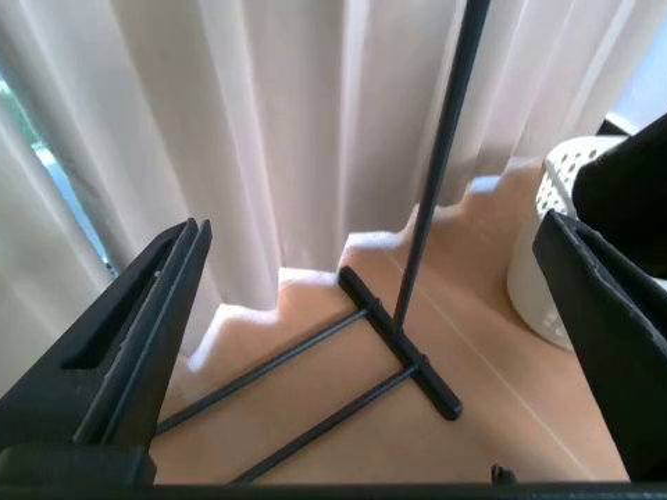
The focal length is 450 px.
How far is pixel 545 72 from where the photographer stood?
1.056m

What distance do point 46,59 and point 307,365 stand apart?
2.362 feet

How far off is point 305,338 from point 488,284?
1.529 feet

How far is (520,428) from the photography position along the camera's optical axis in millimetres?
888

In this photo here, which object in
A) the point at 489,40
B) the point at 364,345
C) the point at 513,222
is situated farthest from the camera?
the point at 513,222

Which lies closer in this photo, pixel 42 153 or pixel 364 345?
pixel 42 153

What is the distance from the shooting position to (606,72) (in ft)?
3.968

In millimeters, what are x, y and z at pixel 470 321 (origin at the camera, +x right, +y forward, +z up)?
(314, 1036, -164)

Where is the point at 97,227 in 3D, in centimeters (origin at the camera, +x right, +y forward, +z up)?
(-31.6, 60.9, 3.1)

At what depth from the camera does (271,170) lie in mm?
836

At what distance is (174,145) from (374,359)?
0.597 meters

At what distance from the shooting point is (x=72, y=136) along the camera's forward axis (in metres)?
0.498

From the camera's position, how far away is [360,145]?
93.1cm

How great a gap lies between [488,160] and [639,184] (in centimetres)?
61.8

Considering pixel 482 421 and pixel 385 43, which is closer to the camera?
pixel 385 43

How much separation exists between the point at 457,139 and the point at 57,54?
2.665ft

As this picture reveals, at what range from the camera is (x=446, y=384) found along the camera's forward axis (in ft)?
3.095

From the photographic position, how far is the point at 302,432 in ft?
2.890

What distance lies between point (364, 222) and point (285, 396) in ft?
1.488

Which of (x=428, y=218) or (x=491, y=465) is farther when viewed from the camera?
(x=491, y=465)

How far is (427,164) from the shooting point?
105.7 cm

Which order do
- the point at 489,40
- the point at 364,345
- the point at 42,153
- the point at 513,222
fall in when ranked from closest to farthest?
the point at 42,153 → the point at 489,40 → the point at 364,345 → the point at 513,222

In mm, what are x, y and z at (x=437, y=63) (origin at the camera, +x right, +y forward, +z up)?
(181, 788, 327)
